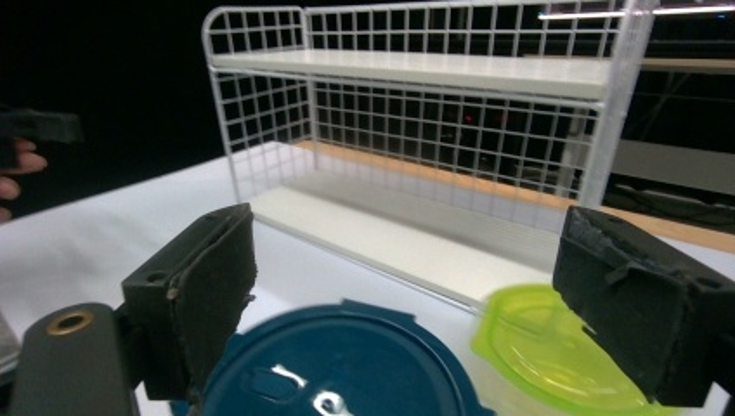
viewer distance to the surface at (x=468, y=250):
39.5 cm
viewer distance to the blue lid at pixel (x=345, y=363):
20.8 cm
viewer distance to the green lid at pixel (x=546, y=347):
22.3 cm
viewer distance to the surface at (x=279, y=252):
42.6 cm
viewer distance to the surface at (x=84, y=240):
45.7 cm
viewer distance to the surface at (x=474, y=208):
49.8 cm
